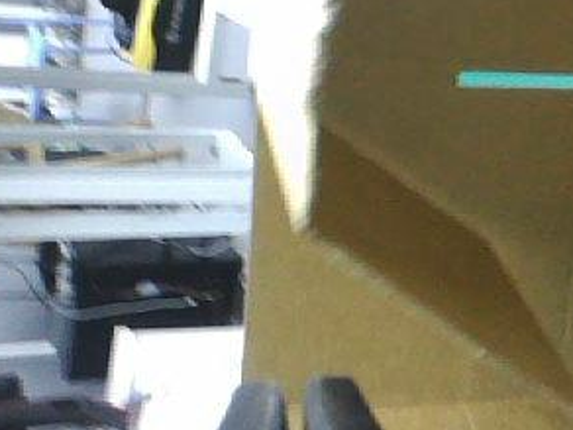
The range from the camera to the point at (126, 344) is 189.3 cm.
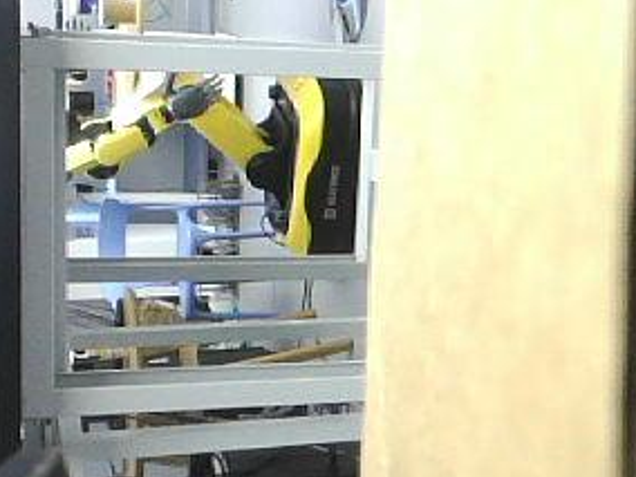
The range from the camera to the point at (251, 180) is 361.2 cm.
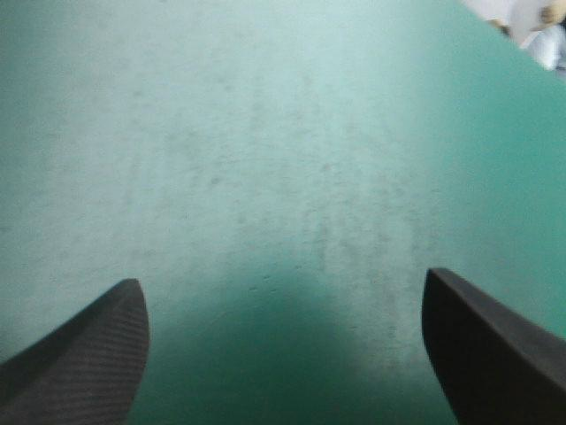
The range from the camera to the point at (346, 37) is 46.4 cm.
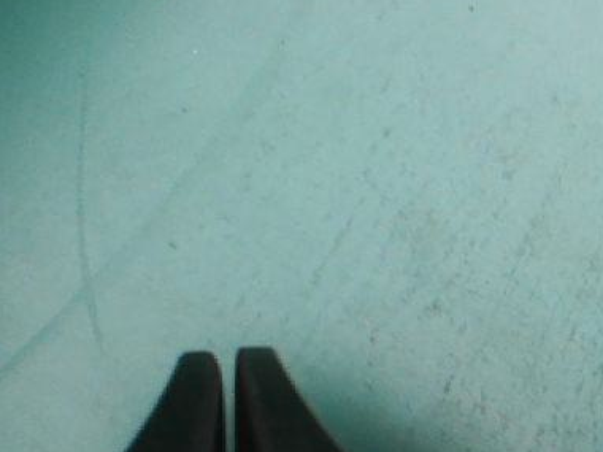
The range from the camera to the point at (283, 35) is 32.3 cm.
